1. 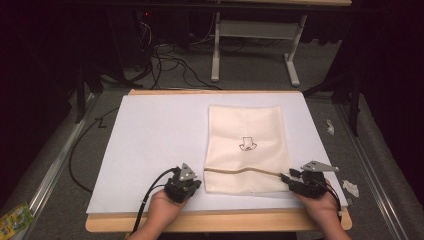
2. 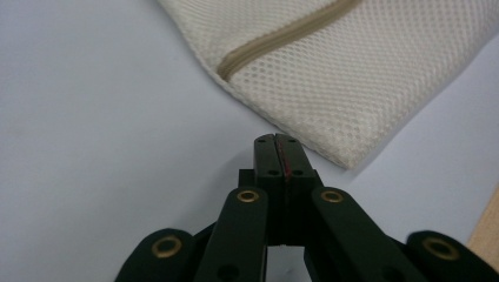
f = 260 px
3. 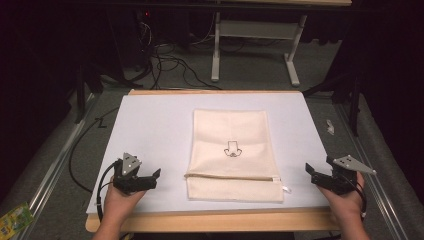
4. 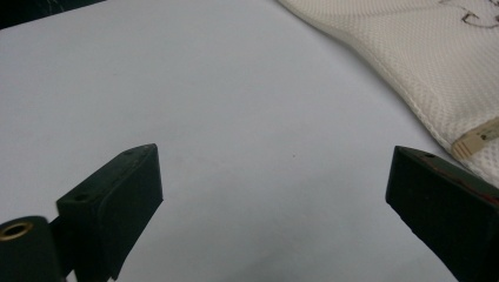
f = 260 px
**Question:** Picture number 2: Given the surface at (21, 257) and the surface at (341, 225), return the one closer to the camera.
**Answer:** surface at (341, 225)

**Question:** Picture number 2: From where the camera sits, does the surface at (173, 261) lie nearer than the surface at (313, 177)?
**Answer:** Yes

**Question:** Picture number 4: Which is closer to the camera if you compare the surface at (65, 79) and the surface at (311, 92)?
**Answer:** surface at (311, 92)

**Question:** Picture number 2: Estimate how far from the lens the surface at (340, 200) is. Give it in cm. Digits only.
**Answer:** 7.1

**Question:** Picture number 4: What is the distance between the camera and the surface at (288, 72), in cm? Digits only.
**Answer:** 22.2

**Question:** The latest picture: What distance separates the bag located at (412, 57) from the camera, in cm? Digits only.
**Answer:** 21.8

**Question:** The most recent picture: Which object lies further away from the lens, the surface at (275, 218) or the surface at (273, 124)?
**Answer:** surface at (273, 124)

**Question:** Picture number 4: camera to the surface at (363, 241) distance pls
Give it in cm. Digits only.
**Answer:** 13.6

